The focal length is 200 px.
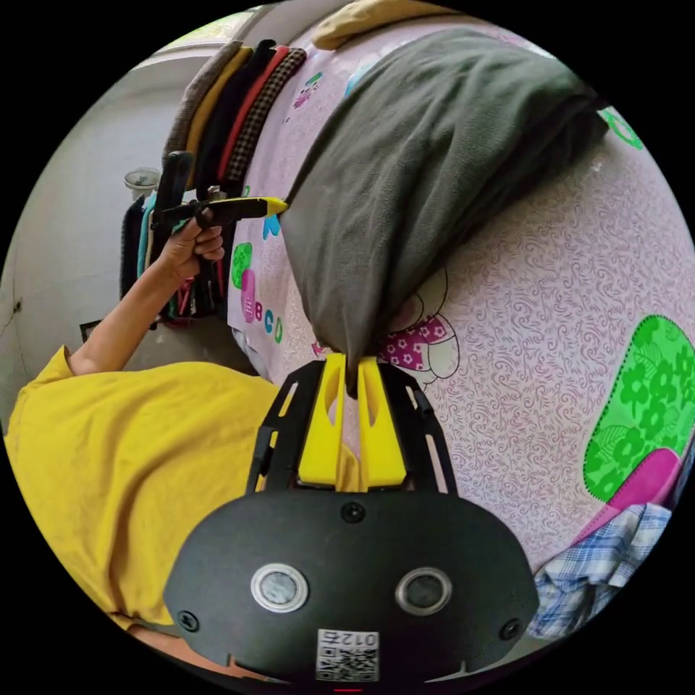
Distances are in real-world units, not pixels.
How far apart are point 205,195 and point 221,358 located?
8.515ft

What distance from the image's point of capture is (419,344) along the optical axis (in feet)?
0.572

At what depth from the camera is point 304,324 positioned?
1.021 ft

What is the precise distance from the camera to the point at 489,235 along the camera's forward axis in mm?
117

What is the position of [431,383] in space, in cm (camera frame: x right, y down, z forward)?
(7.2, 2.7, 16.8)

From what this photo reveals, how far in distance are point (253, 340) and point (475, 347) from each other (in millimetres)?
504

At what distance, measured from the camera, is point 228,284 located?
66.8cm

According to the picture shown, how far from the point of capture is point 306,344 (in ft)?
1.015

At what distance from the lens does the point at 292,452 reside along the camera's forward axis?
2.52 inches

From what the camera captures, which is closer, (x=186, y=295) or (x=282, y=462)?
(x=282, y=462)

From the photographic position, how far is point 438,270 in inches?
6.04

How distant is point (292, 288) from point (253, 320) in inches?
9.11

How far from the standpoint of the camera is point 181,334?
7.041 feet

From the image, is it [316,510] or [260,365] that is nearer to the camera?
[316,510]

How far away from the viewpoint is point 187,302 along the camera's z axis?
629 mm

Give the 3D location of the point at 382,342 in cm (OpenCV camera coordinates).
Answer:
(3.4, -1.0, 20.3)

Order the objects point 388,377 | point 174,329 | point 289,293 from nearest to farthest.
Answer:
point 388,377 → point 289,293 → point 174,329

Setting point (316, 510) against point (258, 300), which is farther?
point (258, 300)

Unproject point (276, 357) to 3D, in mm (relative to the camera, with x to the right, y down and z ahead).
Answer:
(-141, 10, 379)

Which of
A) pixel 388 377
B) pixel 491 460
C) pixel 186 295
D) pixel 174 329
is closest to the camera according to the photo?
pixel 388 377

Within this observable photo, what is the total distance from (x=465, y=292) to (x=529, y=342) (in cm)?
6.2

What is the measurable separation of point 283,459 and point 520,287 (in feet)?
0.569

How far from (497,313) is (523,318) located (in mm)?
20
